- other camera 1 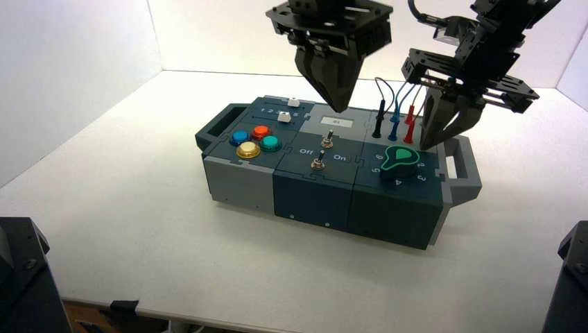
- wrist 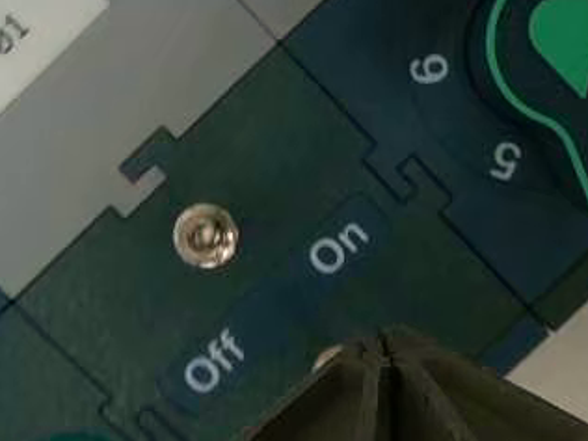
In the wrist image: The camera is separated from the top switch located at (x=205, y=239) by 21.8 cm.
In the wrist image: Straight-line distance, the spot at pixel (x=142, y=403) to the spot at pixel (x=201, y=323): 2.8 cm.
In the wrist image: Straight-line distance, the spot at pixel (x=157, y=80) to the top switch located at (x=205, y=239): 4.4 cm.
